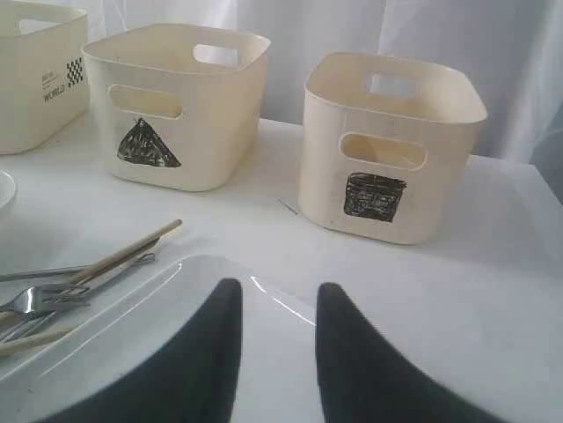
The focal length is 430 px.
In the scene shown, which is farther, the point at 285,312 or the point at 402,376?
the point at 285,312

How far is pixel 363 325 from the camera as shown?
93mm

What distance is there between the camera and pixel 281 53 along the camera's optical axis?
2.191ft

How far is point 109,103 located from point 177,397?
1.347 feet

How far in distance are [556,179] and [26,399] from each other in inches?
26.59

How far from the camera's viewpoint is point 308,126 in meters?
0.400

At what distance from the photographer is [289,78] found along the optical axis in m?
0.684

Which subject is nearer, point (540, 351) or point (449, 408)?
point (449, 408)

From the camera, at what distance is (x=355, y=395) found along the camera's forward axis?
2.81 inches

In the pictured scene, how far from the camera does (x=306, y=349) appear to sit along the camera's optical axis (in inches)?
12.33

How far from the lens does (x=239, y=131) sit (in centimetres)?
49.9

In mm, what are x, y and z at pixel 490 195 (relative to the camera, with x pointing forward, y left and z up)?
(533, -256, 1)

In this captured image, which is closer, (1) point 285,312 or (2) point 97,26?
(1) point 285,312

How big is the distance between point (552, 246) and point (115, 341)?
1.384 ft

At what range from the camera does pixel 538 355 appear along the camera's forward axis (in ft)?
1.066

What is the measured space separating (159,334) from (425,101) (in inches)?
15.88

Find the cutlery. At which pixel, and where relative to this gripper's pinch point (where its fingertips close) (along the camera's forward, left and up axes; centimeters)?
[44,300], offset (20.5, 17.5, -4.6)

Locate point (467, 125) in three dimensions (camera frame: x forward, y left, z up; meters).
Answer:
(0.342, -0.146, 0.055)

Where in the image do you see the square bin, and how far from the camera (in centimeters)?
(387, 150), 55.8 centimeters
